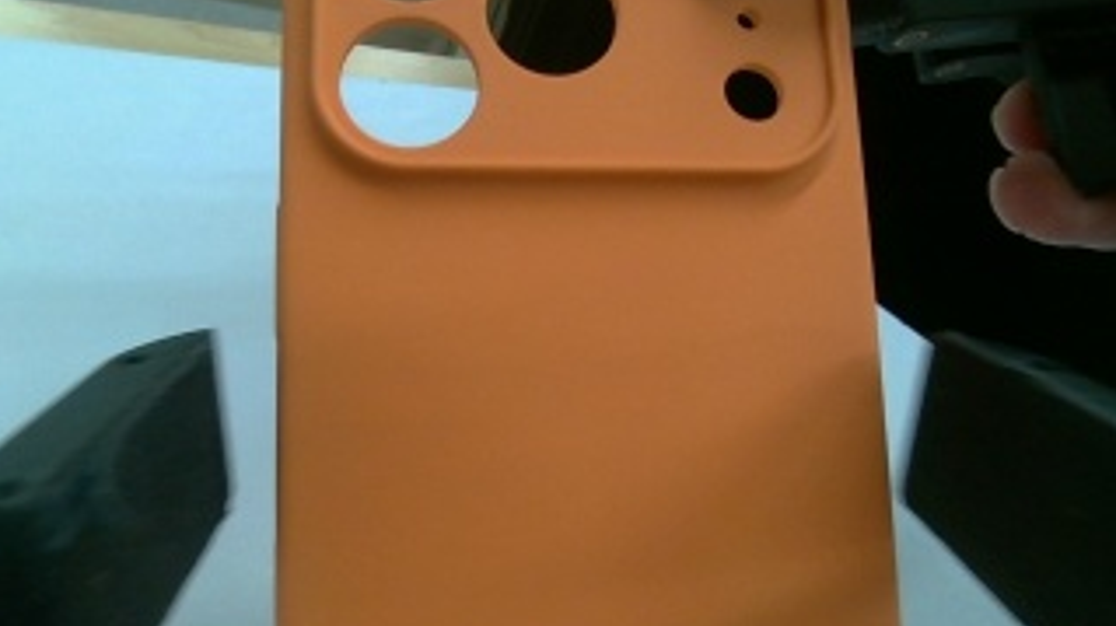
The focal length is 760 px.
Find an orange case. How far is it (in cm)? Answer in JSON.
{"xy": [585, 424], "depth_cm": 7.9}
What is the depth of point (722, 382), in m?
0.081
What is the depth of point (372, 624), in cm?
7.5
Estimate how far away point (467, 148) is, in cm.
8.0
